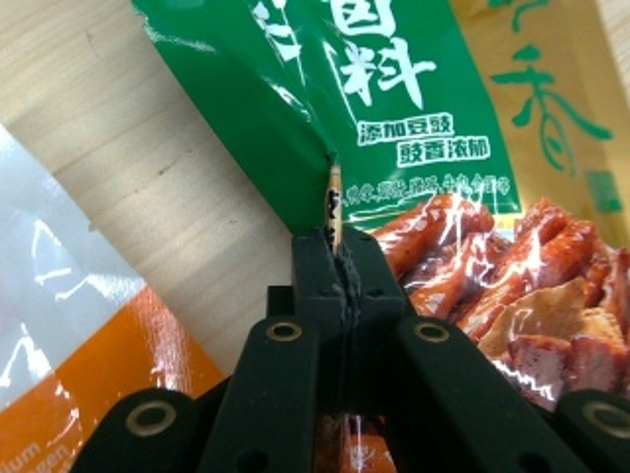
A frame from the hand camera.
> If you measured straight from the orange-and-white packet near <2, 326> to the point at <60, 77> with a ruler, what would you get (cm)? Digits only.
8.2
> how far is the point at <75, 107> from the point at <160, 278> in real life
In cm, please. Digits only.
6.3
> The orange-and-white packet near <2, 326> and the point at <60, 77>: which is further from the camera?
point at <60, 77>
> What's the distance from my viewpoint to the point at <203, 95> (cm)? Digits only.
10.3
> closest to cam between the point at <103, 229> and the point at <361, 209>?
point at <361, 209>
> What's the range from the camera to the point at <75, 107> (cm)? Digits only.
13.3
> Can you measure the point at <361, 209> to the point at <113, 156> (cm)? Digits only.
8.1
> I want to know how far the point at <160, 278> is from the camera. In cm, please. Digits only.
12.4
